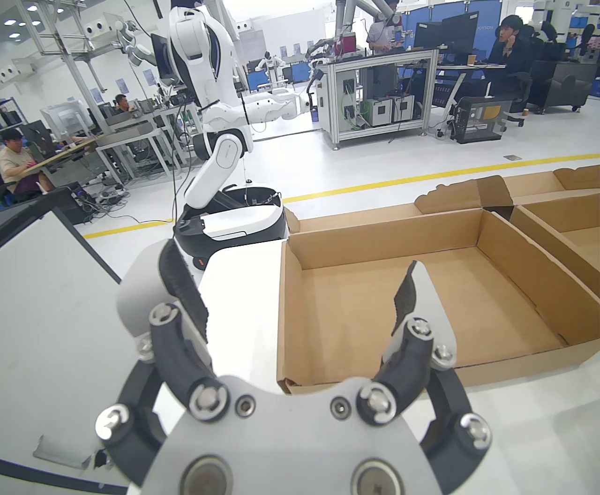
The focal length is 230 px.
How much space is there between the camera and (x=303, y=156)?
289.4 cm

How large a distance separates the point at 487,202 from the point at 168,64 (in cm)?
129.7

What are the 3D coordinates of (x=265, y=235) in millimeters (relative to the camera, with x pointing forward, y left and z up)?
(1324, 162, 92)

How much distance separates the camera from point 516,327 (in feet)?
0.809

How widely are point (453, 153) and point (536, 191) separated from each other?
2318mm

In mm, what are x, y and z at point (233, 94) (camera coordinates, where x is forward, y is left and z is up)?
(995, 272, 711)

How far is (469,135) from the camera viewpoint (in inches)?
96.03

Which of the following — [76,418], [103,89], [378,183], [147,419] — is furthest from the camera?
[103,89]

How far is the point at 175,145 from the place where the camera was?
3.319 m

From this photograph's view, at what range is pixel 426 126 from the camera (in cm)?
279.6

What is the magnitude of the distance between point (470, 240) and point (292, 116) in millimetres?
921

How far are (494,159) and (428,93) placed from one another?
116.0 cm

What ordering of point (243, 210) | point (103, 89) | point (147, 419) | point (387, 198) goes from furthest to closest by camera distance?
point (103, 89)
point (387, 198)
point (243, 210)
point (147, 419)

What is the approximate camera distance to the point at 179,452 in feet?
0.163

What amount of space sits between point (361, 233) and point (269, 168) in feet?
8.794

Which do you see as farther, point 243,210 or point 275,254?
point 243,210

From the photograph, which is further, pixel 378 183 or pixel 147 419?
pixel 378 183

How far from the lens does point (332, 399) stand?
0.197 ft

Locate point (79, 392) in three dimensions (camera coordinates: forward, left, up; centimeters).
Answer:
(35.6, 36.9, -24.6)

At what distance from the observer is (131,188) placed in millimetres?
3158

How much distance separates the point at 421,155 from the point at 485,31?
189.4 cm

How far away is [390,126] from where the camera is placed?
277.0 centimetres

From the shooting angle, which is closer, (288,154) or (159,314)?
(159,314)
